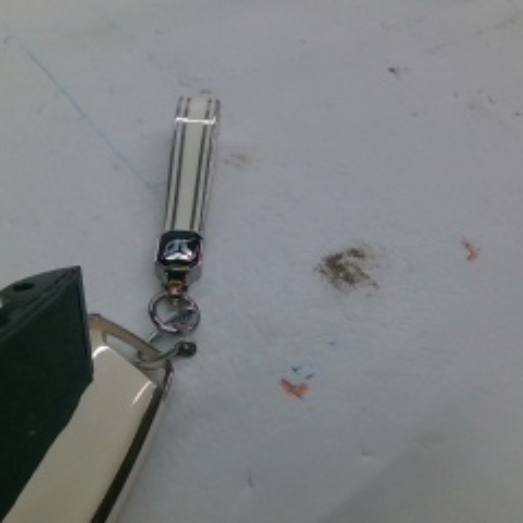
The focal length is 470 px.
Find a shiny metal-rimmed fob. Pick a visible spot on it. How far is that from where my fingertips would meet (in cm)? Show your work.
Where the fingertips would meet: pixel (306, 292), depth ≈ 11.4 cm
Shiny metal-rimmed fob: pixel (179, 245), depth ≈ 17.0 cm
Ahead = object depth - fingertip depth = 17.0 - 11.4 = 5.6 cm
Right of the fingertips ≈ -4.1 cm
Down from the fingertips ≈ -1.3 cm
Straight-line distance = √(ahead² + right² + down²) = √(5.6² + (-4.1)² + (-1.3)²) = 7.1 cm
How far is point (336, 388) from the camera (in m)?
0.153
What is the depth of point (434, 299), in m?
0.180
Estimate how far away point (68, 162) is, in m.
0.205
